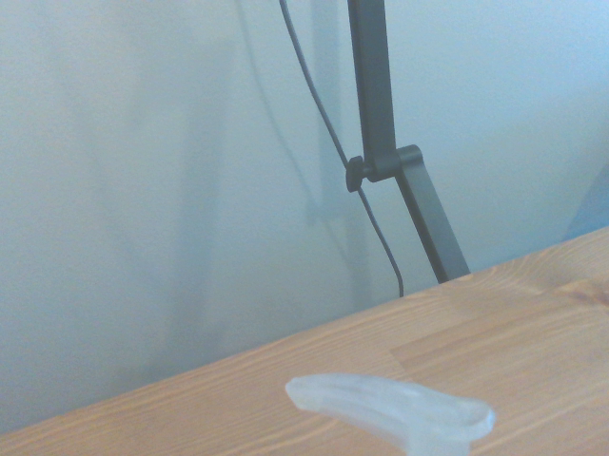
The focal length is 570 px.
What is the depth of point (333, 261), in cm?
80.3
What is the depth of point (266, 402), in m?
0.342
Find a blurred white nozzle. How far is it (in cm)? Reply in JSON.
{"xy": [392, 408], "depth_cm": 33.8}
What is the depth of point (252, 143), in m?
0.652
